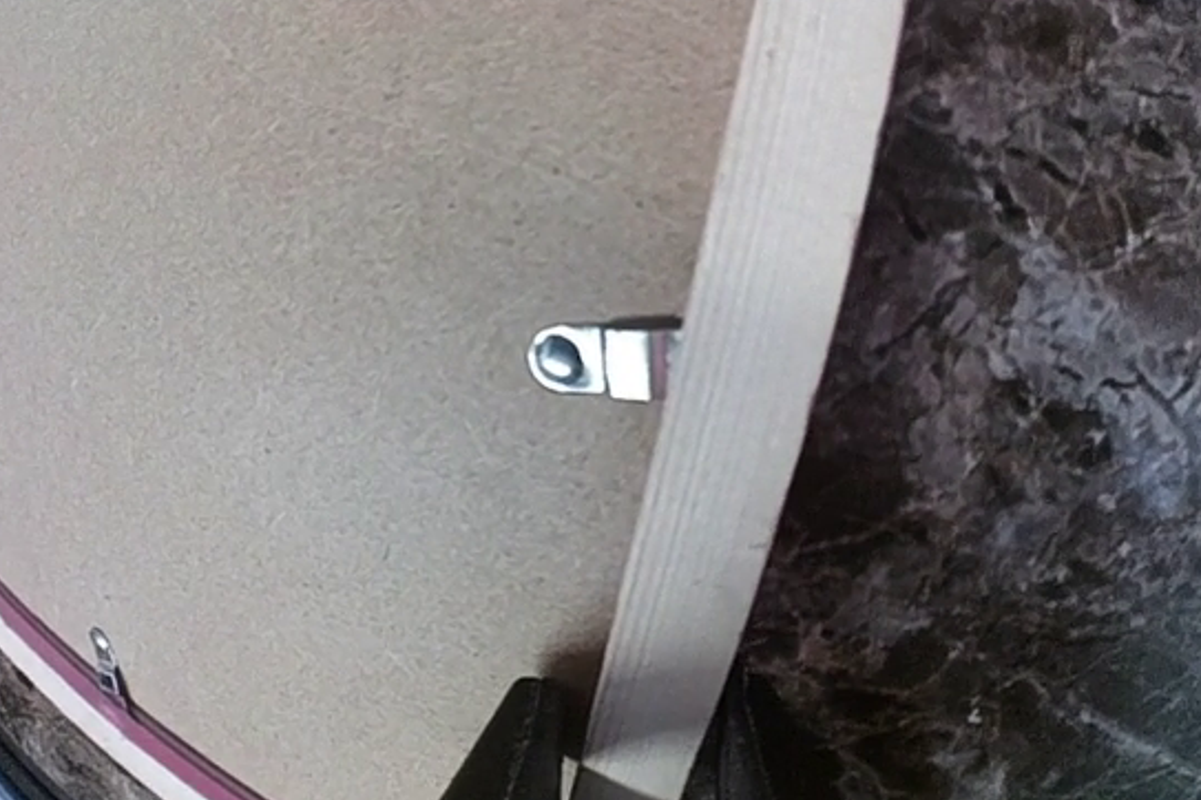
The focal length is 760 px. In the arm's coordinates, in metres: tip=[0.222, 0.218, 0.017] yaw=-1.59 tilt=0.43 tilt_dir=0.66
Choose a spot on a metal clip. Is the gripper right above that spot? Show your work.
Metal clip: pixel (620, 359)
Spot straight below the gripper: (639, 706)
Offset right in the image ≈ -0.002 m
Offset up in the image ≈ 0.048 m
Image right, in the arm's axes = (cos(yaw), sin(yaw)) = (cos(-1.59), sin(-1.59)) = (-0.019, -1.000)
Image up, in the arm's axes = (-sin(yaw), cos(yaw)) = (1.000, -0.019)
Move = offset right × image right + offset up × image up = -0.002 × (-0.019, -1.000) + 0.048 × (1.000, -0.019) = (0.048, 0.001) m
Goal = tip + move = (0.222, 0.218) + (0.048, 0.001) = (0.270, 0.219) m
Distance to move = √(0.048² + 0.001²) = 0.048 m
Lined up (within 0.02 m)? 0.048 ≥ 0.02, so no
